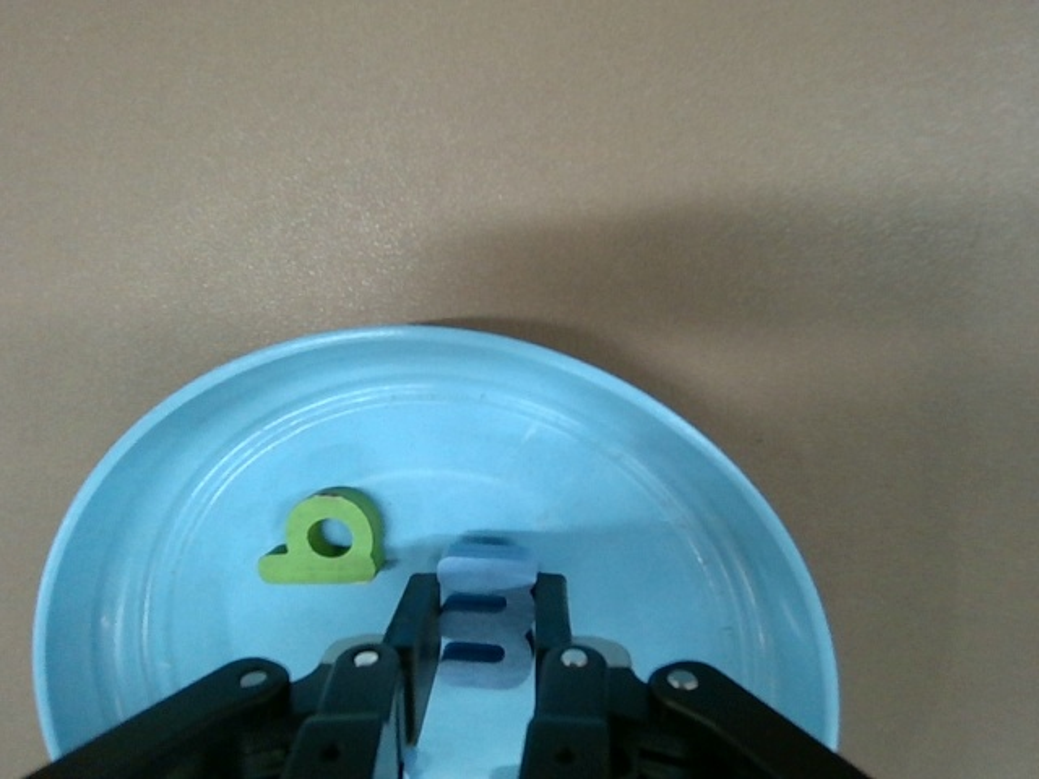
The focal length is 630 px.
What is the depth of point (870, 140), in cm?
14.6
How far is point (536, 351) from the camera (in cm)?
13.3
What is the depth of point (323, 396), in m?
0.157
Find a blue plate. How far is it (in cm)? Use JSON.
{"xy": [471, 430], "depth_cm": 16.0}
